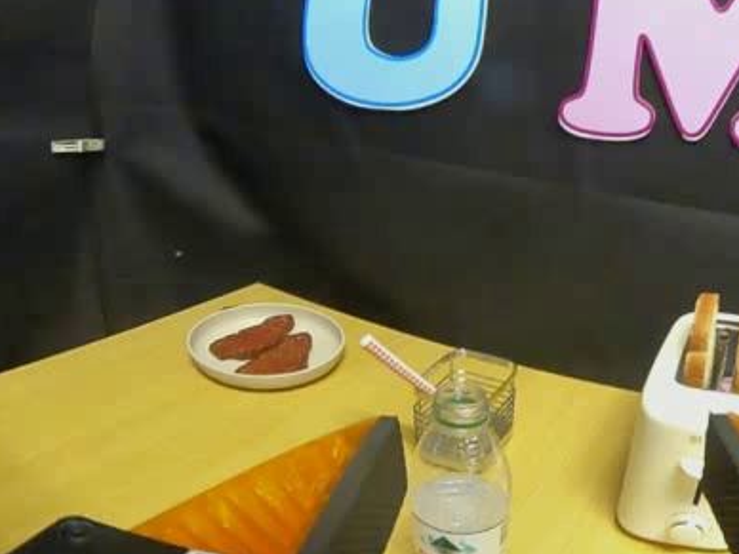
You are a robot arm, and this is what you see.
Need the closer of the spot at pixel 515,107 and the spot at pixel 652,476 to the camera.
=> The spot at pixel 652,476
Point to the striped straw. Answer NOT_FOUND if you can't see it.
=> 397,366
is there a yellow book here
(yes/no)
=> No
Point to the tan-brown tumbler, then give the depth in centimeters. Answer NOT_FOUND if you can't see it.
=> NOT_FOUND
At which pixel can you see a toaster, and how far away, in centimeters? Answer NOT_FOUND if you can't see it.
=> 669,440, 38.4 centimetres
